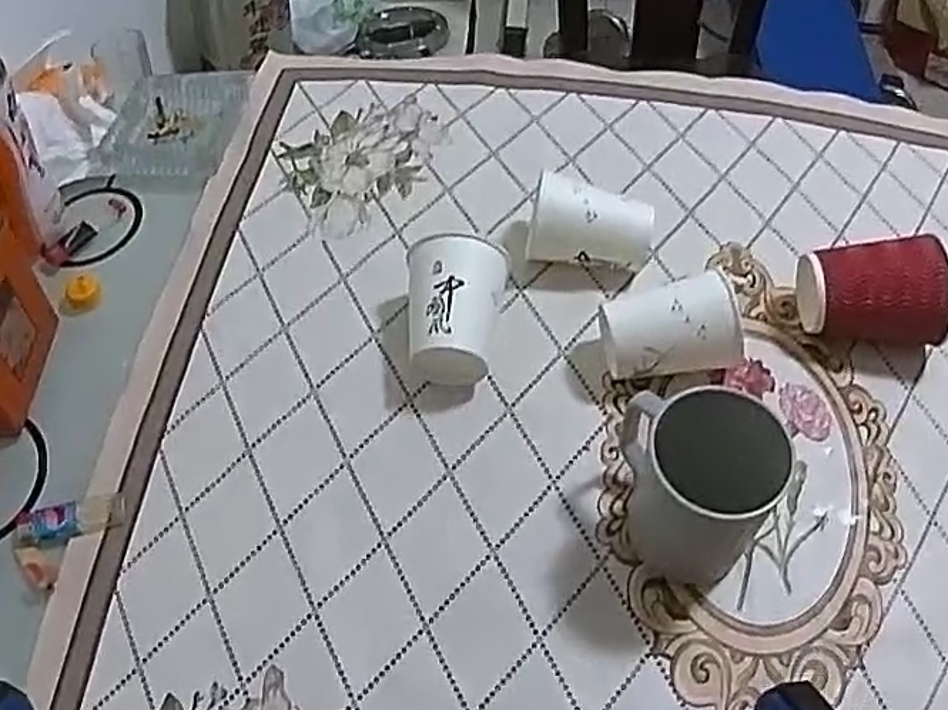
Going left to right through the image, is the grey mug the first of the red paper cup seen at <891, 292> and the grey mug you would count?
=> Yes
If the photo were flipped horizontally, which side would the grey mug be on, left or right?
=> Left
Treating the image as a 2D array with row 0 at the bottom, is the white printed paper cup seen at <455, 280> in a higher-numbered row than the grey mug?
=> Yes
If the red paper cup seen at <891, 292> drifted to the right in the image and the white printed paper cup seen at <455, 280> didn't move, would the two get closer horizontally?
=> No
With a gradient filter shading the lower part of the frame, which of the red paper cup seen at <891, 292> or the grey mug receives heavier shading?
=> The grey mug
